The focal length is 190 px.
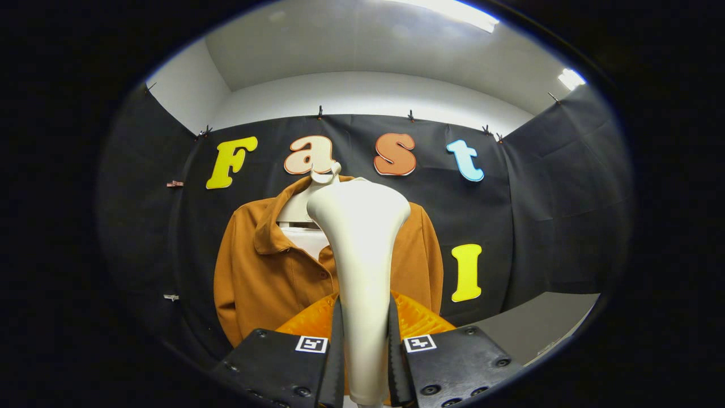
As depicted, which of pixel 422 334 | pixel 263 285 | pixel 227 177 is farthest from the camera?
pixel 227 177

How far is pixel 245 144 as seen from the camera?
69.6 centimetres

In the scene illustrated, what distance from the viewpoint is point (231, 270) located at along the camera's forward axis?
25.2cm

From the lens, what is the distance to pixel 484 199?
2.686 ft

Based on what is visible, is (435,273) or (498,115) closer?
(435,273)

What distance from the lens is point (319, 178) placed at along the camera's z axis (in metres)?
0.342

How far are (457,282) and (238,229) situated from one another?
0.853m

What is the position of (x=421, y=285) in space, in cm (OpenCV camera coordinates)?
(9.0, 13.9, 27.4)

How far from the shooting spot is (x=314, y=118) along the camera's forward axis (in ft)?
2.693

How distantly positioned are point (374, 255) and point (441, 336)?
0.075 metres

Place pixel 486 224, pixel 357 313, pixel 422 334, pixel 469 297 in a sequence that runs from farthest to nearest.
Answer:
pixel 486 224, pixel 469 297, pixel 357 313, pixel 422 334

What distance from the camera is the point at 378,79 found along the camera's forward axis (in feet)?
3.426

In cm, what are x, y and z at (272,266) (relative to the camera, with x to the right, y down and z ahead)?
(-15.4, 10.2, 26.1)

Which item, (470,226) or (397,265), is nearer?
(397,265)

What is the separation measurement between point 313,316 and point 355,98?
3.971 ft

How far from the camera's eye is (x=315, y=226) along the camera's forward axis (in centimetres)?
30.4

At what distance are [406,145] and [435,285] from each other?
76.4cm

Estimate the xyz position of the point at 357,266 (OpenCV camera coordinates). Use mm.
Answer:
(-6, 41, 117)

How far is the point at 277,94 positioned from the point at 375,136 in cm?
79.5

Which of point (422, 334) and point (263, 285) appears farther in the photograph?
point (263, 285)

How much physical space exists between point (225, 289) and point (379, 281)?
308 millimetres

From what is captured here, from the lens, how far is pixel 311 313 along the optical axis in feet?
0.316

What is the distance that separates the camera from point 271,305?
24.2 cm
